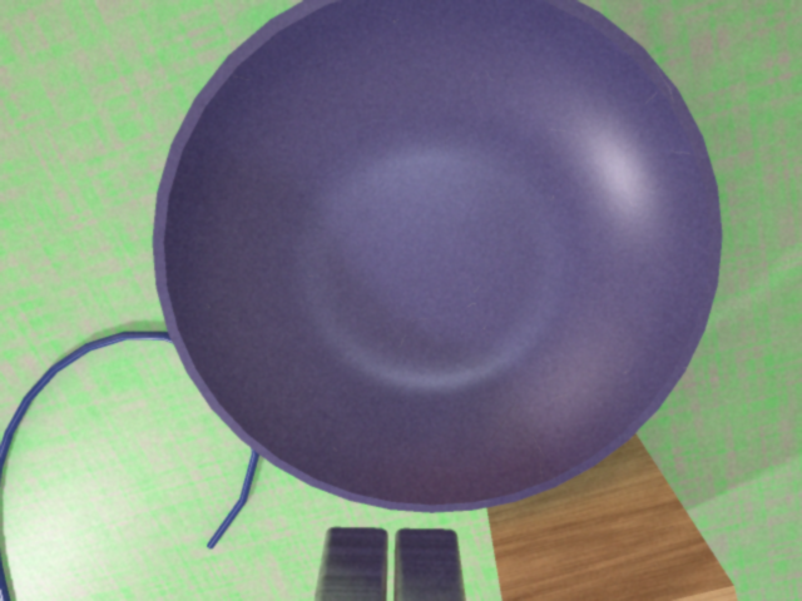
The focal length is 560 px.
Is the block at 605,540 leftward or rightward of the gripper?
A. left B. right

B

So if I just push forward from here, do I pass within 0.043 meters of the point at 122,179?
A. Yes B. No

B

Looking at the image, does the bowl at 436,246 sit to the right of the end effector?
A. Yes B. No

A

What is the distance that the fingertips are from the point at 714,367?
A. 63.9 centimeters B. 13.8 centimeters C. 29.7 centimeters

B

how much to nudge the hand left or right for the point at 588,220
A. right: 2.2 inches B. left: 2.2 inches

A

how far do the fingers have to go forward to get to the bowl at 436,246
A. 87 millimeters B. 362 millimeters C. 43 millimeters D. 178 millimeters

A

